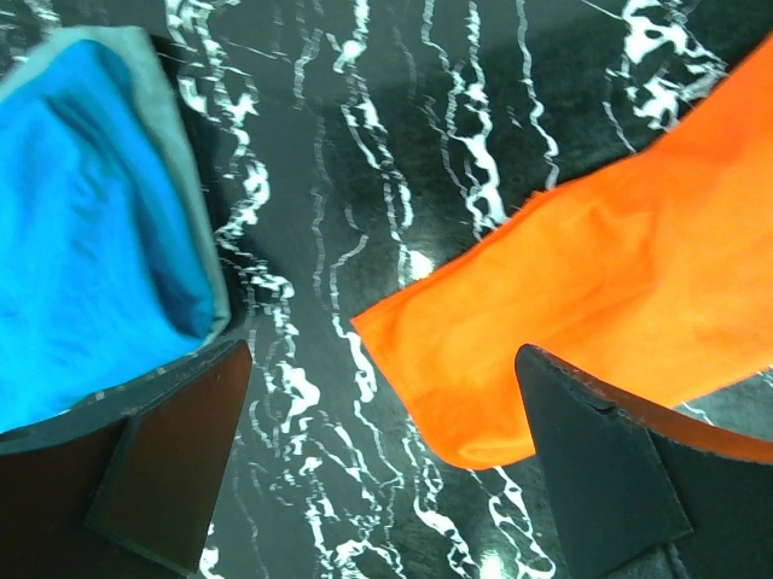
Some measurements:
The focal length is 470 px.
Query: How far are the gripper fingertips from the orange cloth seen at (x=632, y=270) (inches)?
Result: 6.7 in
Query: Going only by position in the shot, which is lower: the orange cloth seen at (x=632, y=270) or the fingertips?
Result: the fingertips
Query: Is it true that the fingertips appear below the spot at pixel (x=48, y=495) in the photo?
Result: no
